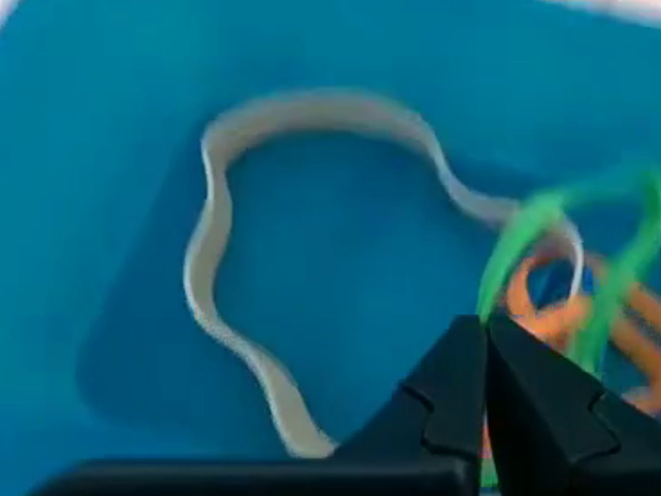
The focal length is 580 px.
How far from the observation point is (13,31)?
13.6cm

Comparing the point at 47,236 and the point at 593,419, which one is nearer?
the point at 593,419

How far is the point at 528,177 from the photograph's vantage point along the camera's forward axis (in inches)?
6.81

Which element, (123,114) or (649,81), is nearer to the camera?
(649,81)

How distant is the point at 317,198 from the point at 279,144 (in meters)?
0.023

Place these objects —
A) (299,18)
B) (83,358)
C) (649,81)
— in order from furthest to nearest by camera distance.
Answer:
(83,358)
(299,18)
(649,81)

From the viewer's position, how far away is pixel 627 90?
0.430 feet

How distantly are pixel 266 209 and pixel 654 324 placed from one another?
118 millimetres

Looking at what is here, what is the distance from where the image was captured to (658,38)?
114 millimetres

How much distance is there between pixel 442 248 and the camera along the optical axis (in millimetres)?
171

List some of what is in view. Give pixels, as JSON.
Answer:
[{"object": "green band", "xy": [536, 220]}, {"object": "tan band", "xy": [203, 256]}]

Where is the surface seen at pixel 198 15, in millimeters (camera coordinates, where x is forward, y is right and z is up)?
(165, -35, 63)

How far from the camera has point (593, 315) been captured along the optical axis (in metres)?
0.149

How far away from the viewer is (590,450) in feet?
0.187

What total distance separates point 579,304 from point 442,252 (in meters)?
0.042

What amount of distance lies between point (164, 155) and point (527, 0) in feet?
0.382

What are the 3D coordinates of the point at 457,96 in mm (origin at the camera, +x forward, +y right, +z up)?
(159, 35, 42)

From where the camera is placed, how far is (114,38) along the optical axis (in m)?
0.158
